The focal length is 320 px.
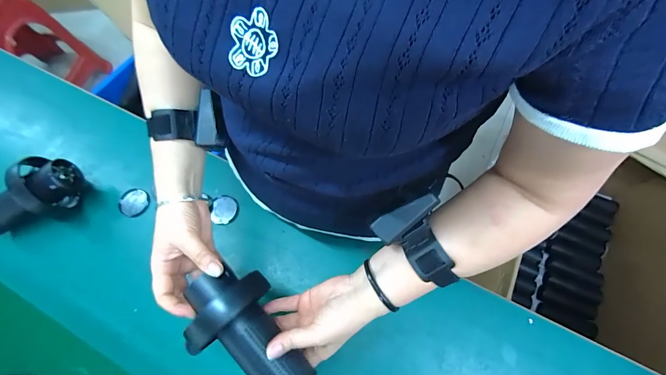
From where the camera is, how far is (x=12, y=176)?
50.5 centimetres

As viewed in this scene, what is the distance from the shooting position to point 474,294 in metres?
0.477

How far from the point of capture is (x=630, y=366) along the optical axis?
456mm

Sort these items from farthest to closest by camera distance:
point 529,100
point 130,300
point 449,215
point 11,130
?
1. point 11,130
2. point 130,300
3. point 449,215
4. point 529,100

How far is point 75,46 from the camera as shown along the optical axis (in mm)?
1499

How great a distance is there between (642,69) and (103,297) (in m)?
0.652

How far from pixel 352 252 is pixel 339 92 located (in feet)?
1.203

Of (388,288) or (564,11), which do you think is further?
(388,288)

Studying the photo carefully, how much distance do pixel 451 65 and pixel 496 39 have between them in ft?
0.067

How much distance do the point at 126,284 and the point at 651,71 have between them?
0.631 m

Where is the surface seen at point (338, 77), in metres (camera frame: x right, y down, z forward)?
(0.003, -0.059, 0.174)

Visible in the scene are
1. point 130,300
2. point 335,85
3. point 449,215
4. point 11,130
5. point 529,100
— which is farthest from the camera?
point 11,130

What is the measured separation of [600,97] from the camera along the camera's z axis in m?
0.170

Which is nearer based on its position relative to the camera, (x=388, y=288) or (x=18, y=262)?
(x=388, y=288)

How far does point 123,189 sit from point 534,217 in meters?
0.618

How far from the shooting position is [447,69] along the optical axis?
0.502ft

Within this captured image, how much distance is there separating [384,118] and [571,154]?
15.6 centimetres

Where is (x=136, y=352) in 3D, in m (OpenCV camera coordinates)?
(-0.288, 0.241, 0.473)

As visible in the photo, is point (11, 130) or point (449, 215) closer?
point (449, 215)

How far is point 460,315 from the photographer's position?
473 mm

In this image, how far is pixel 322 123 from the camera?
198 millimetres

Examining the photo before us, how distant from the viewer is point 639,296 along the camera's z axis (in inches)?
35.91

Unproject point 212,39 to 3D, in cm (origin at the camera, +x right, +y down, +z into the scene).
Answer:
(-7.6, -9.4, 20.6)
